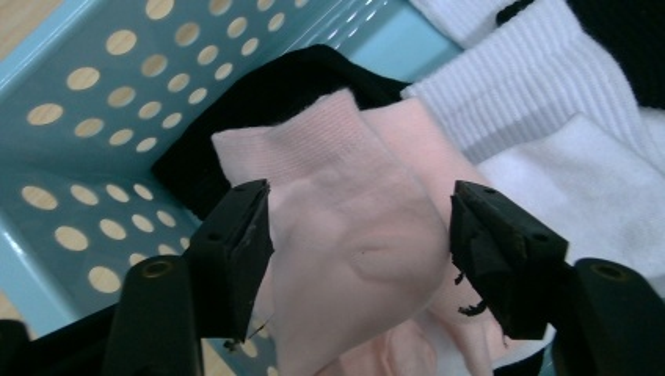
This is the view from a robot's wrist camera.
Q: Does the camera see the black sock at pixel (275,94) at a greater distance than the basket wall at pixel (85,127)? Answer yes or no.
A: Yes
Q: between pixel (574,182) and pixel (72,251) which is further from camera
A: Pixel (574,182) is the farther one.
Q: Give me the range from the camera to the pink sock at pixel (353,235). Report lengths in millimetres.
A: The depth is 111 millimeters.
Q: What's the distance from my viewpoint to pixel (25,284)? Report lengths in millimetres.
A: I'd say 82 millimeters.
Q: In this picture, how far from the camera is pixel (507,72)? Report lengths in millimetres.
A: Close to 135 millimeters.
Q: Please report how much more distance separates the camera from pixel (221,43) than from pixel (439,262). Report lengths in millimetres.
A: Something like 30 millimeters.
Q: What's the range from the camera to pixel (192,96)? Report lengths in millimetres.
A: Around 139 millimeters.
